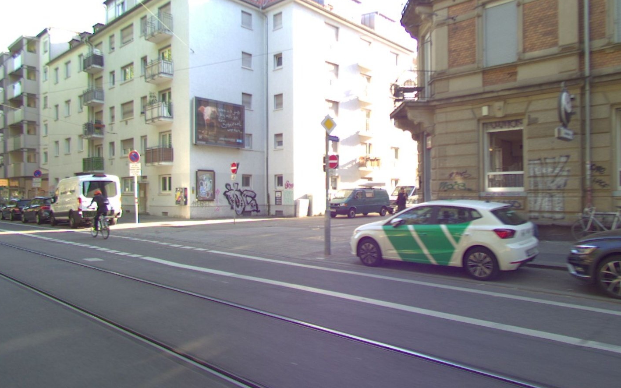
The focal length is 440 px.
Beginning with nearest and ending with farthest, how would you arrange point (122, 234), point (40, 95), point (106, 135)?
point (122, 234)
point (106, 135)
point (40, 95)

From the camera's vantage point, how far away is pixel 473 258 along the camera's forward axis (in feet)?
26.7

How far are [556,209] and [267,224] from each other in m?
14.5

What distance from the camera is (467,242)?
8159 mm

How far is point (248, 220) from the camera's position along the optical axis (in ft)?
88.6

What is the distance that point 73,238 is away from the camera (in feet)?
54.1

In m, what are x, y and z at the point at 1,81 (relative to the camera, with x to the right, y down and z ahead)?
(-35.51, -12.60, 51.87)

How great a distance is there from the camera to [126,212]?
33.1 meters

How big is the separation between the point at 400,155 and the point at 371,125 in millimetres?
4801

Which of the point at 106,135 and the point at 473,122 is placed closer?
the point at 473,122

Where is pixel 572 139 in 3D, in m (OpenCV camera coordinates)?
(7.42, -1.50, 12.03)

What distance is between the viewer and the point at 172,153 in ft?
92.3

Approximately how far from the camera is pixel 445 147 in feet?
49.1

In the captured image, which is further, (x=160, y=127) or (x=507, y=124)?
(x=160, y=127)

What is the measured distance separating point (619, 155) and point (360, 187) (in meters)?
17.6

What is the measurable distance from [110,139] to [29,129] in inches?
862

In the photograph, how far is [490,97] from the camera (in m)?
13.7

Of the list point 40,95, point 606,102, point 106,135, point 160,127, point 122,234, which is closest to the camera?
point 606,102

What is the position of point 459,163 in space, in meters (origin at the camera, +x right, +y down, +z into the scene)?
(5.07, -1.01, 14.59)

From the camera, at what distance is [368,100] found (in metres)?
34.0

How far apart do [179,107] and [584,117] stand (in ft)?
73.8

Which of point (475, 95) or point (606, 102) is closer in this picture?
point (606, 102)

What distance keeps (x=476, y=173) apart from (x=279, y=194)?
57.3ft
